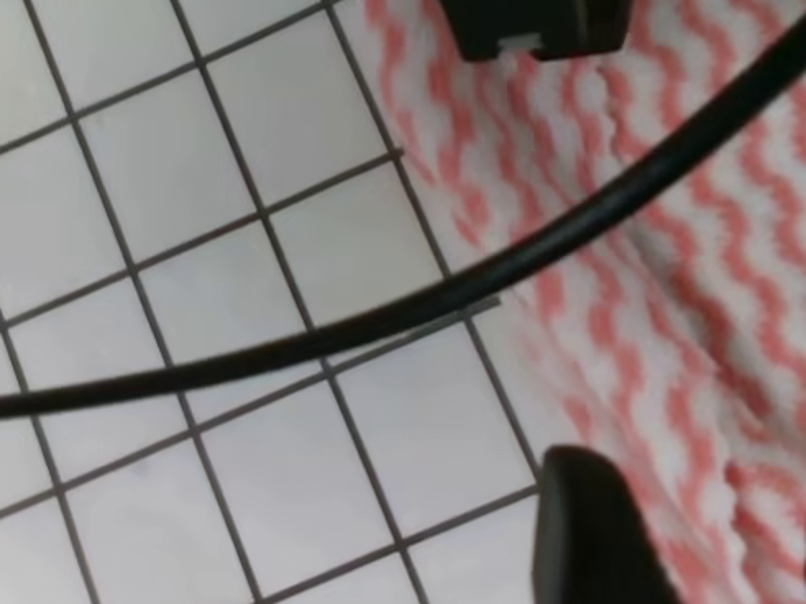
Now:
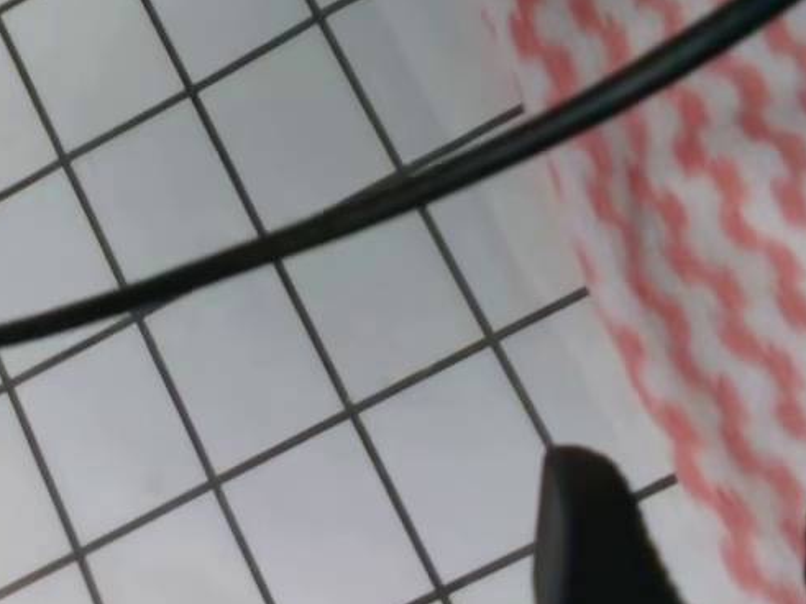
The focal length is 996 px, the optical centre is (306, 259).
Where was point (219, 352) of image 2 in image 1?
[208, 308]
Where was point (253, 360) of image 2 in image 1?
[241, 318]
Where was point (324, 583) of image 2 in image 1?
[291, 531]
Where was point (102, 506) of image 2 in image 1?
[85, 446]
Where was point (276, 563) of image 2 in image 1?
[247, 510]
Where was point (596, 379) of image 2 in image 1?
[558, 357]
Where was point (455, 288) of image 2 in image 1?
[435, 264]
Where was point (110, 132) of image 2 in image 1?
[121, 93]
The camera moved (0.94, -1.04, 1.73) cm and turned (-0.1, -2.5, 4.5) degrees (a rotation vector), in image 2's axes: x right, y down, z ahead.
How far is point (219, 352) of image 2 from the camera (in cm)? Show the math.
Match in image 1: (208, 308)
Lens distortion: small
With the camera's turn undone = (208, 308) rotated by (0.1, 2.5, -4.5) degrees = (256, 312)
Parallax in y = 312 - 352 = -40 px
Pixels from centre = 312 - 259 = 53 px
Depth = (focal length * move down - pixels from centre * move ahead) / parallax = (996 * (-1.04) - 53 * 1.73) / (-40) = (-1035.84 - 91.69) / (-40) = -1127.53 / (-40) = 28.2 cm
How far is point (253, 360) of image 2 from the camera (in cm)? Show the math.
Match in image 1: (241, 318)
Lens distortion: small
With the camera's turn undone = (241, 318) rotated by (0.1, 2.5, -4.5) degrees = (289, 319)
Parallax in y = 319 - 360 = -41 px
Pixels from centre = 319 - 259 = 60 px
Depth = (focal length * move down - pixels from centre * move ahead) / parallax = (996 * (-1.04) - 60 * 1.73) / (-41) = (-1035.84 - 103.8) / (-41) = -1139.64 / (-41) = 27.8 cm
